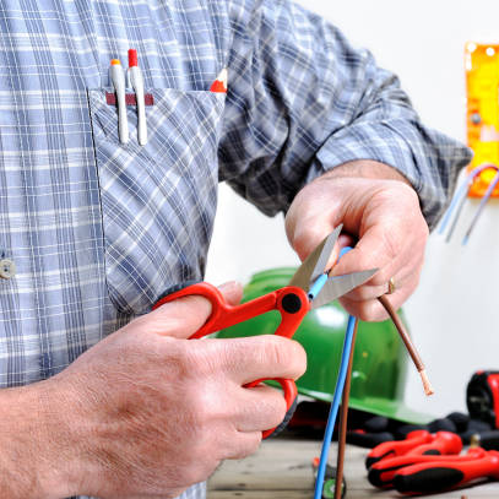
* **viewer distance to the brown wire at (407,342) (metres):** 0.97
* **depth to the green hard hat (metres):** 1.49
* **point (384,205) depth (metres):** 1.02
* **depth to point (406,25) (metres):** 2.03
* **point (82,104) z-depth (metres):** 0.97
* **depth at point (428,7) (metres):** 2.03
